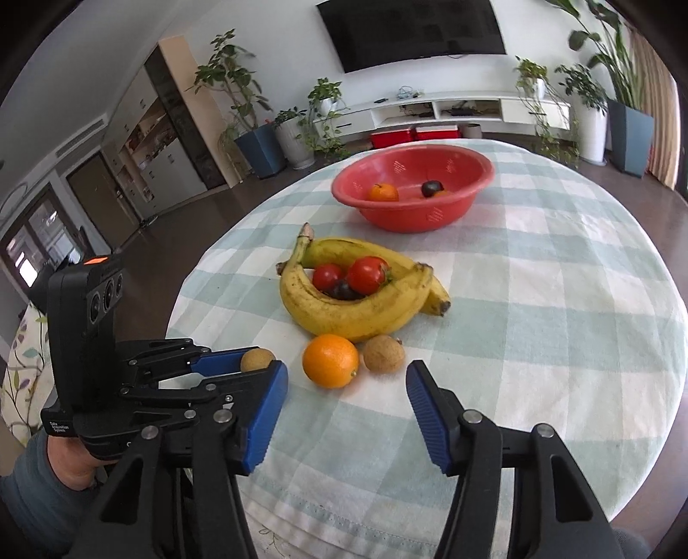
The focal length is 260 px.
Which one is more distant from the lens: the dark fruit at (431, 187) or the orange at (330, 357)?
the dark fruit
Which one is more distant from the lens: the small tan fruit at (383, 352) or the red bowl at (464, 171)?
the red bowl
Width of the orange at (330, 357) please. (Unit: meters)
0.037 m
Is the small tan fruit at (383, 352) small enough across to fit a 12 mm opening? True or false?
false
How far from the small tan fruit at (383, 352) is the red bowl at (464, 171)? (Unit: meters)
0.268 m
